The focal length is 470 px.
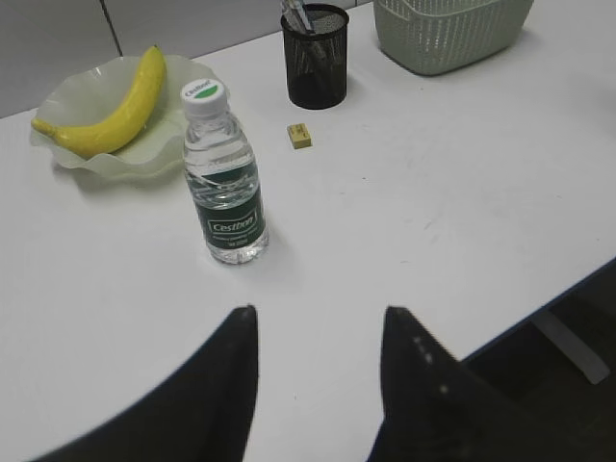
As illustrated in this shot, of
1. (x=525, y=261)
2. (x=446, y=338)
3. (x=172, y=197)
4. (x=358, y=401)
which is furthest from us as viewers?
(x=172, y=197)

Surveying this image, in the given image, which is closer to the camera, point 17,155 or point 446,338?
point 446,338

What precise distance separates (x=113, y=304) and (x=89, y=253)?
0.231 feet

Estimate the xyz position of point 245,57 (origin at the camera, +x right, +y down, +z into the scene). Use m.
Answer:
(-0.093, -0.232, 0.707)

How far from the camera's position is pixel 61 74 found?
0.63m

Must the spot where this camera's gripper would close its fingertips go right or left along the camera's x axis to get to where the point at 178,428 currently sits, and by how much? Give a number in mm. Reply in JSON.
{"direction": "left", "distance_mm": 21}

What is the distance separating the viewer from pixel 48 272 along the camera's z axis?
17.51 inches

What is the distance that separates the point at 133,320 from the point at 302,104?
34.0cm

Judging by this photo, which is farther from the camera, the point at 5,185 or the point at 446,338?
the point at 5,185

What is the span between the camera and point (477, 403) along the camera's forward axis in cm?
7.6

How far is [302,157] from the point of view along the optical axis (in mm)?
543

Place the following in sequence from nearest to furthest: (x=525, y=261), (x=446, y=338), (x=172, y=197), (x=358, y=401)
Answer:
1. (x=358, y=401)
2. (x=446, y=338)
3. (x=525, y=261)
4. (x=172, y=197)

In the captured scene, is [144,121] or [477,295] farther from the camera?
[144,121]

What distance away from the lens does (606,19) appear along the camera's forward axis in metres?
0.73

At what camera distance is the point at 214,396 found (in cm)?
7.8

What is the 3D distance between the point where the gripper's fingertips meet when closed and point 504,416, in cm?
5.5

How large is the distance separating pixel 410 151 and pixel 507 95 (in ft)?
0.56

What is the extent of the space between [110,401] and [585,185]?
484 mm

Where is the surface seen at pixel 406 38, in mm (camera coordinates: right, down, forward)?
(129, -229, 623)

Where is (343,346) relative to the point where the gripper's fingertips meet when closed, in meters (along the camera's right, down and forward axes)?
(0.025, 0.071, 0.261)

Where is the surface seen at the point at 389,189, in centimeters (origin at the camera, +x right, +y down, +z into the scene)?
(8.6, -2.6, 50.1)

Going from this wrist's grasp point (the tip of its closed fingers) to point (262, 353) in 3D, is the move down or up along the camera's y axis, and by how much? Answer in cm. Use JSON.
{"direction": "down", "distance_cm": 7.7}

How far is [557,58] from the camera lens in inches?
25.96

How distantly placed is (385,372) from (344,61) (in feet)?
1.70

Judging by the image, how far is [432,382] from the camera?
0.08 m

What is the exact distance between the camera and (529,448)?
6.3 cm

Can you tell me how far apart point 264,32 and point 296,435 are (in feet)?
1.98
